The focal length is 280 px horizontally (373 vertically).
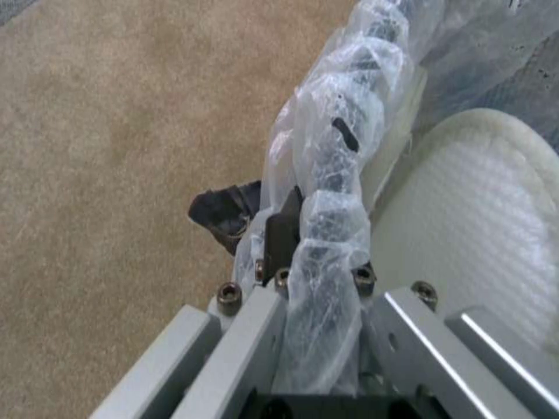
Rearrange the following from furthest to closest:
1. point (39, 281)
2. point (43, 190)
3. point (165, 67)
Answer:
point (165, 67), point (43, 190), point (39, 281)

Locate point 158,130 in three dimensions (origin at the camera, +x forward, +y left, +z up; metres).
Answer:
(0.452, 0.192, 0.098)

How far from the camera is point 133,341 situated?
0.34 metres

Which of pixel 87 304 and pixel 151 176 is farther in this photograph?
pixel 151 176

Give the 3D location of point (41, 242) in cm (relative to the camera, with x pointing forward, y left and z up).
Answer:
(35.2, 29.8, -2.9)

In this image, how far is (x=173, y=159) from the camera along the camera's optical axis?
43.8 cm

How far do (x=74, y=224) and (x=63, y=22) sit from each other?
0.31 m

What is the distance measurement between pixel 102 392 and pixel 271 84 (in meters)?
0.45

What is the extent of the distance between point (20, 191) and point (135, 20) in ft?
1.00

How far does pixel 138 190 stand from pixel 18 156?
162 mm

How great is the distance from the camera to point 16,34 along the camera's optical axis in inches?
18.14

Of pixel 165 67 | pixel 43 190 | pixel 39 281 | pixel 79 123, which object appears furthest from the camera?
pixel 165 67

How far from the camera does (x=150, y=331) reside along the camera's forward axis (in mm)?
343

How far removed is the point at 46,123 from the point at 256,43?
14.81 inches

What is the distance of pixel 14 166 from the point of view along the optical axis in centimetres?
38.1

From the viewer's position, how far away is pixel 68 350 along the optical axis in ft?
1.04

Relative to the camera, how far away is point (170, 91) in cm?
48.5

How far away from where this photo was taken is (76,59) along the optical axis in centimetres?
46.8

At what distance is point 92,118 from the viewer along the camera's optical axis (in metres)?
0.43

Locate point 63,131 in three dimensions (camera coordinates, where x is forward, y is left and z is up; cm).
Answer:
(41.5, 31.8, 9.0)

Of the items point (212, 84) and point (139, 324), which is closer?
point (139, 324)

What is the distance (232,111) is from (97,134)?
0.21m

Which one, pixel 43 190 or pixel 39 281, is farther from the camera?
pixel 43 190
